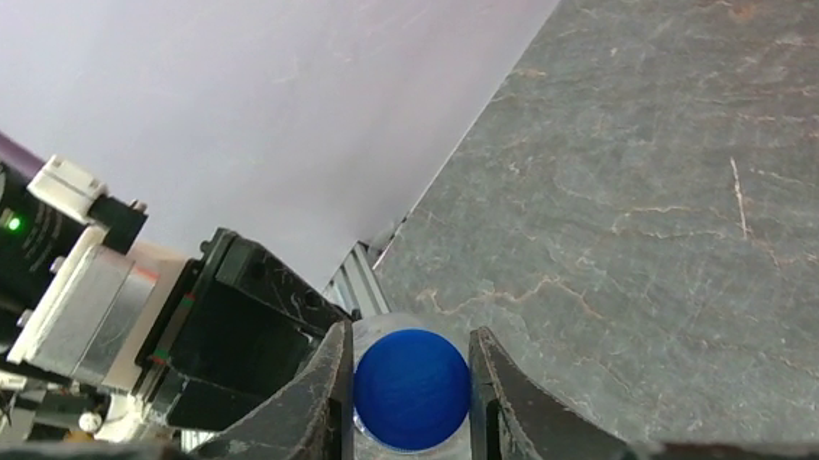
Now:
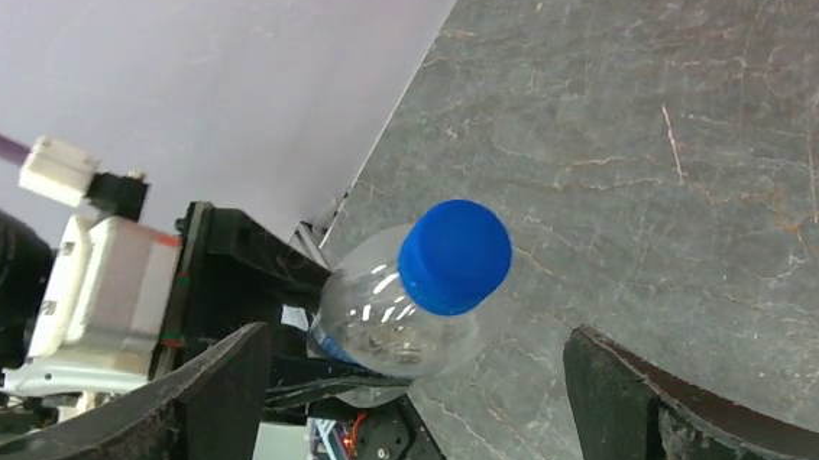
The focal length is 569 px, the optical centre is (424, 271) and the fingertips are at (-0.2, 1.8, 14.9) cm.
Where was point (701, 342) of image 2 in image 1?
[751, 405]
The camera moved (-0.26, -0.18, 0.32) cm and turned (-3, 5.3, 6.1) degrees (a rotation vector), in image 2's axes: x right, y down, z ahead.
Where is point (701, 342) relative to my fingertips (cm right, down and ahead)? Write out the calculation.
In image 1: (751, 405)
Lens distortion: small
Corrected for the turn = (751, 405) rotated by (3, -5.3, -6.1) degrees = (692, 338)
Disparity in x = 692 - 701 = -9 px, too small to triangulate
Depth by eye ≈ 35.2 cm
Right of the camera ≈ 17.3 cm
Down from the camera ≈ 4.4 cm
From the fingertips = (right, down, depth) - fingertips = (17.3, 4.4, 35.2) - (-0.2, 1.8, 14.9) = (17.5, 2.6, 20.3) cm
Between the fingers? no
